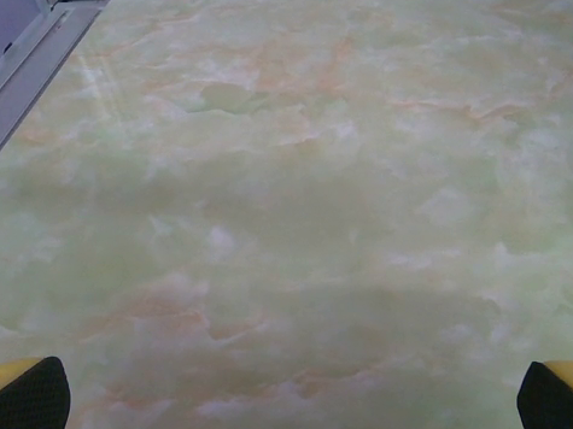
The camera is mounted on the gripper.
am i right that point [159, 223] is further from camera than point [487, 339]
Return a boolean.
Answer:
True
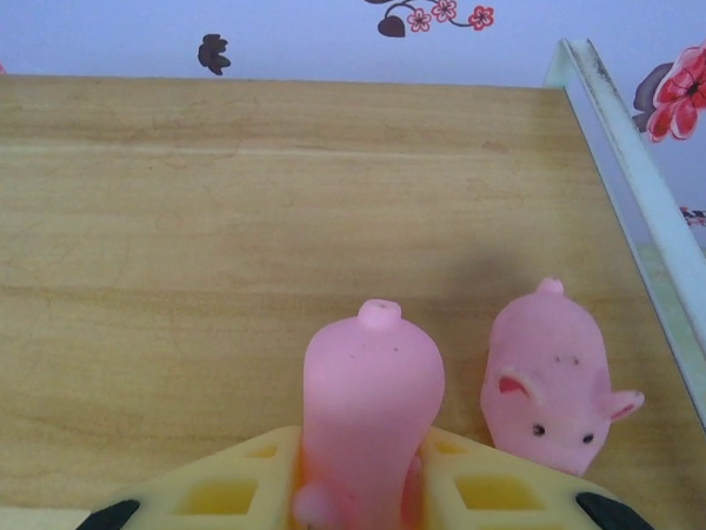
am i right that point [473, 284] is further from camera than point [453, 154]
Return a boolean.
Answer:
False
